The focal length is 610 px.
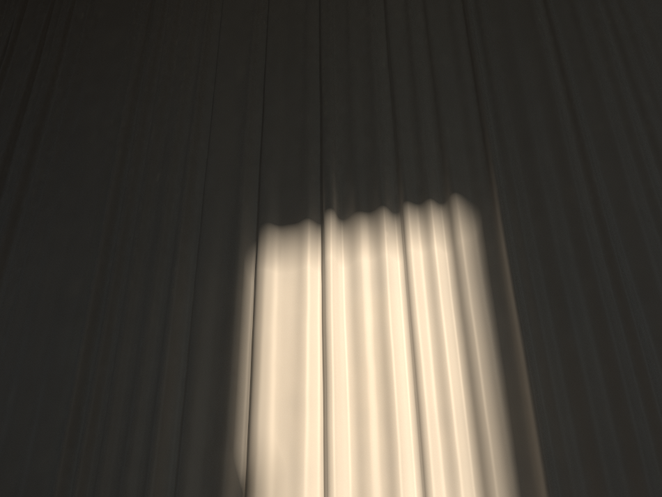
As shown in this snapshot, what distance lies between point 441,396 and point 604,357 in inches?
43.3

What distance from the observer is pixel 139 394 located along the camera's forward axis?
4714 millimetres

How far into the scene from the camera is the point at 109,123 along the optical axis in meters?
6.55

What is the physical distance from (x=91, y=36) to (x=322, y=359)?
16.7ft

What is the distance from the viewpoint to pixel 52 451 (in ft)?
15.4

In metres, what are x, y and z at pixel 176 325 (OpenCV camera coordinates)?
(-1.27, 0.63, 5.00)

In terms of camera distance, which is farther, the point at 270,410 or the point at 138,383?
the point at 138,383

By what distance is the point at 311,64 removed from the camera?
620 centimetres

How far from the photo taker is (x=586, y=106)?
514 cm

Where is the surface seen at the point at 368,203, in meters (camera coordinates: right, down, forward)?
(0.31, -0.37, 5.18)

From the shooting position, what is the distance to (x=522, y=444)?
12.6ft

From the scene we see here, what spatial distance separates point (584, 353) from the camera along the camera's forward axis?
400 centimetres

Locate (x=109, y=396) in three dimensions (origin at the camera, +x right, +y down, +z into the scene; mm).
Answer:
(-1761, 1170, 4780)

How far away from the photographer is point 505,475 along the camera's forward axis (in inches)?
147

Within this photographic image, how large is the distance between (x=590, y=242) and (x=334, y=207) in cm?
200

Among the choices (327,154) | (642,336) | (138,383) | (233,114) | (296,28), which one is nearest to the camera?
(642,336)

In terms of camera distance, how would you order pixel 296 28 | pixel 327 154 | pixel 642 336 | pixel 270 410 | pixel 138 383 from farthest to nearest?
1. pixel 296 28
2. pixel 327 154
3. pixel 138 383
4. pixel 270 410
5. pixel 642 336

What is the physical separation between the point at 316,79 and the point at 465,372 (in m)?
3.30

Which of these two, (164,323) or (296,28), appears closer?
(164,323)

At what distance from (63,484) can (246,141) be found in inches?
131

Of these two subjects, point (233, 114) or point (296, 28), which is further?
point (296, 28)

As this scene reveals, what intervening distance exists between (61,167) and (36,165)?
0.35 m

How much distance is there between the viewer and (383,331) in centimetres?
448
